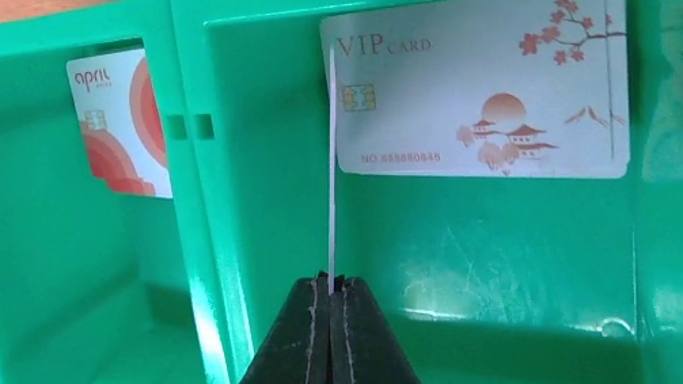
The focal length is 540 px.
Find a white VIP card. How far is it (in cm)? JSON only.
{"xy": [500, 84], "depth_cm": 16.0}
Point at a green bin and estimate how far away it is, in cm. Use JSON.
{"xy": [566, 312], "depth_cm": 18.6}
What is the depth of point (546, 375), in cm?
18.8
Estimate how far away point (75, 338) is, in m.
0.232
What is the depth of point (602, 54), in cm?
14.7
